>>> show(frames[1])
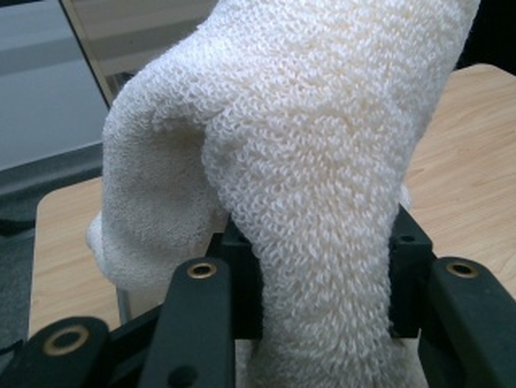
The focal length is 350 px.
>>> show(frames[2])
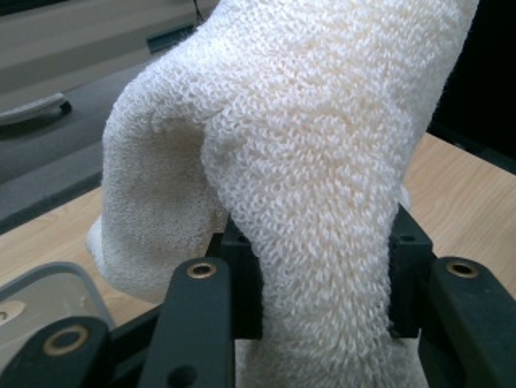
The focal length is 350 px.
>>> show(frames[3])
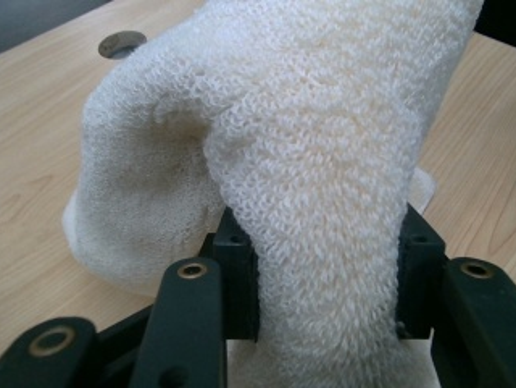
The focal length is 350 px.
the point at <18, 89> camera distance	33.9 cm.
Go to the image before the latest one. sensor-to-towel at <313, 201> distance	7.2 cm.
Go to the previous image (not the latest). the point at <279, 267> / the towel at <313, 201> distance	1.6 cm.
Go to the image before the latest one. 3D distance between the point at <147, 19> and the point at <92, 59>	25.1 cm.
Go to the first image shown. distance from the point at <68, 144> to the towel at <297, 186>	158.7 cm.
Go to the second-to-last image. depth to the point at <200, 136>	8.4 cm.
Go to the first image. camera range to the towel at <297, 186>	7.3 cm.
